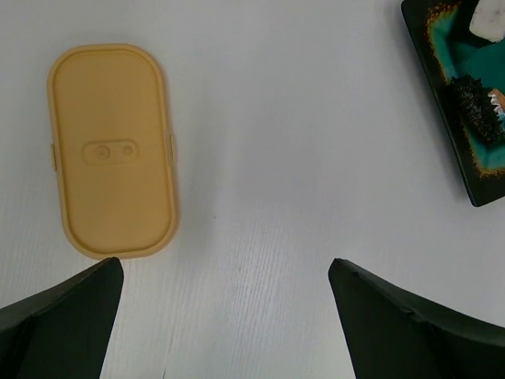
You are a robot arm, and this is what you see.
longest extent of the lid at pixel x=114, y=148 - 7.3 inches
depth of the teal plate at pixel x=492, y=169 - 13.8 inches
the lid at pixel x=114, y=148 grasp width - 4.1 inches
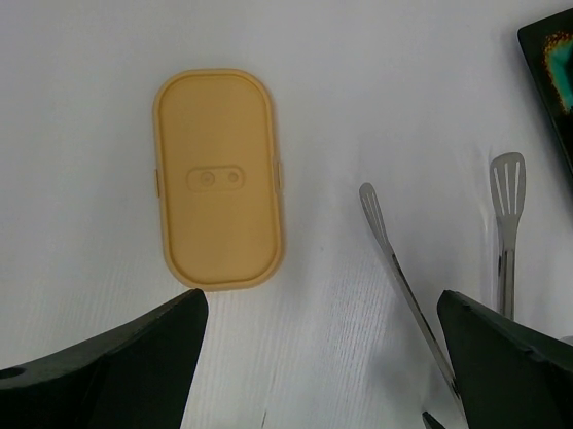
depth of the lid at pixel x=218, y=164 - 13.3 inches
